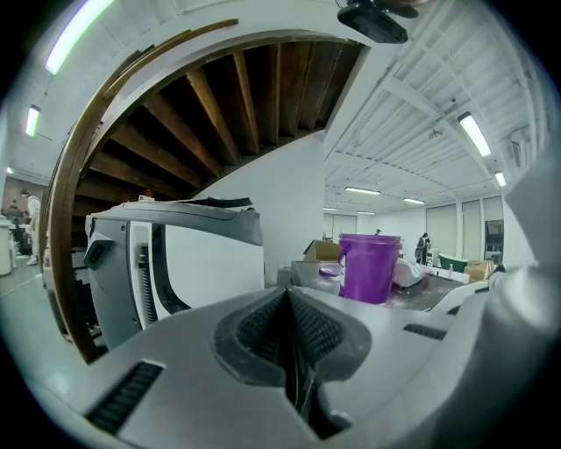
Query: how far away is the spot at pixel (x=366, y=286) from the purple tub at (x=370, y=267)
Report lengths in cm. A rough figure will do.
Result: Approximately 5 cm.
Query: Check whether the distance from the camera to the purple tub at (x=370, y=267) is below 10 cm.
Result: No.
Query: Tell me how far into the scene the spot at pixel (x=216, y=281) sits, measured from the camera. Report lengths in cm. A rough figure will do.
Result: Approximately 30 cm.
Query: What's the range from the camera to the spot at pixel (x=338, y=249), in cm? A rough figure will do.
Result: Approximately 120 cm.
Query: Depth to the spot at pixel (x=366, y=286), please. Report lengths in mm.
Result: Approximately 261 mm.
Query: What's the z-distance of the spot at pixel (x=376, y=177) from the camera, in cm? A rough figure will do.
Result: Approximately 298 cm.
